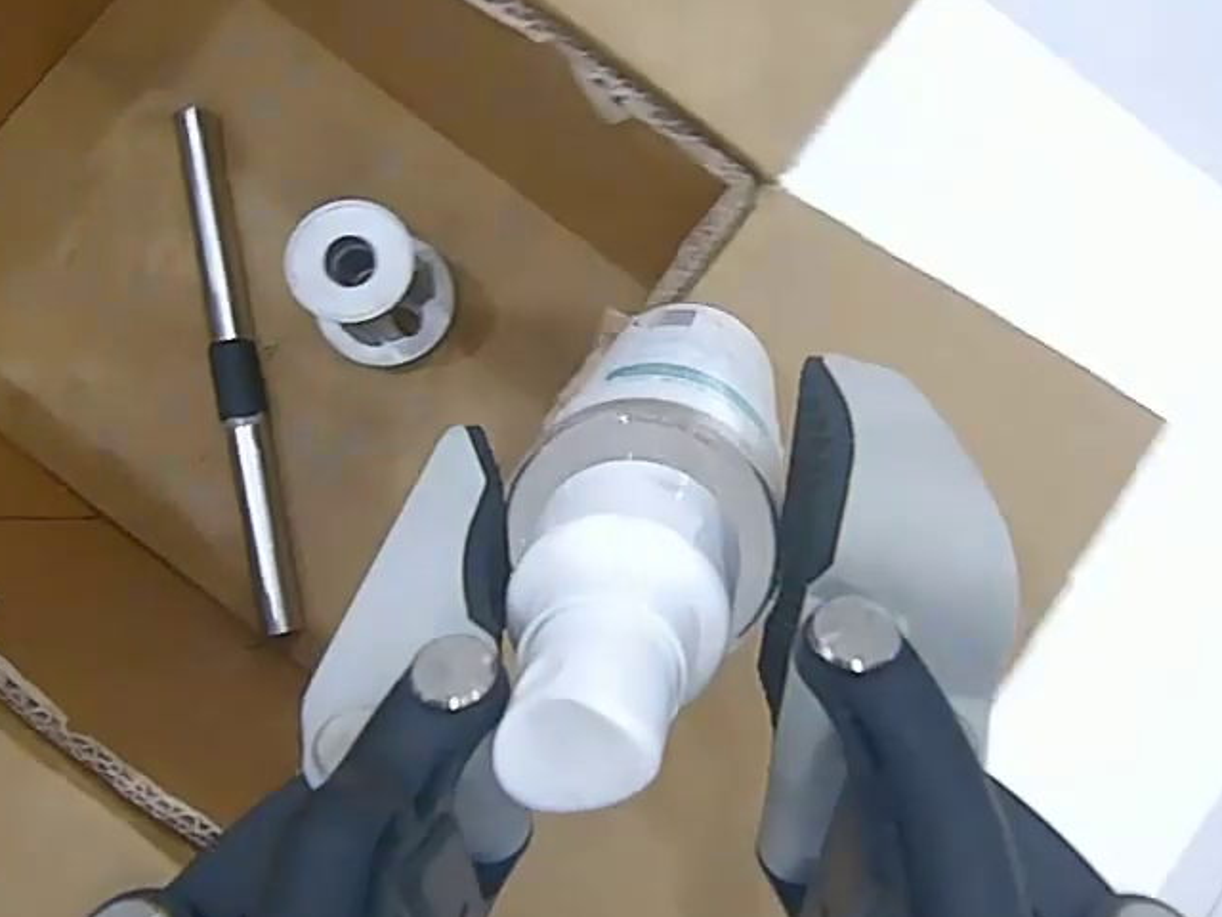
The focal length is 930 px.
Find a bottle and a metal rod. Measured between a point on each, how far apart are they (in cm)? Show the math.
Bottle: pixel (644, 495), depth ≈ 10.3 cm
Metal rod: pixel (237, 375), depth ≈ 37.6 cm
Difference in the image plane ≈ 17.9 cm
Depth difference = 37.6 − 10.3 = 27.3 cm
Distance = √(difference in the image plane² + depth difference²) = √(17.9² + 27.3²) = 32.6 cm
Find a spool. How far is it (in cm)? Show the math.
Position in the image: (373, 285)
Edges: (303, 217), (433, 347)
Apparent span = √((433 − 303)² + (347 − 217)²) = 184 px
Actual span ≈ 7.2 cm
Distance from the camera = focal length × actual span / apparent span = 930 × 7.2 / 184 = 36.4 cm
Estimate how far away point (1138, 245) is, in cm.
43.3
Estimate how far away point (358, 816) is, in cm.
7.5
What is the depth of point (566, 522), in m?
0.10
